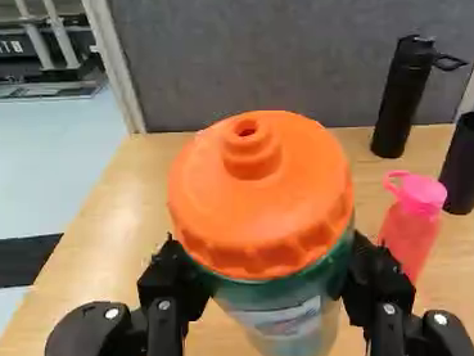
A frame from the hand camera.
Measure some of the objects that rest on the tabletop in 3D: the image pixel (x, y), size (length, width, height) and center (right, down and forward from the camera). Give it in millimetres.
- pink bottle: [410, 228]; [72, 50, 164]; [209, 80, 374] mm

